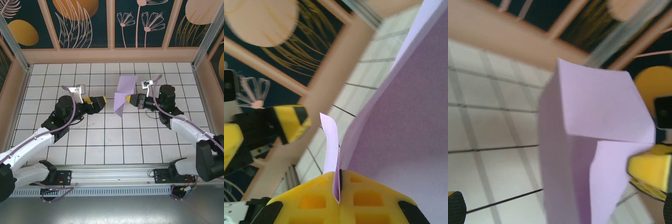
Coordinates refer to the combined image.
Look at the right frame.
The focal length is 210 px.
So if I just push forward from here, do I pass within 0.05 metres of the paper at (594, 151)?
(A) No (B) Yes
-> B
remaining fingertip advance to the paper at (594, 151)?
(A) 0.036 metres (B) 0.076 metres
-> B
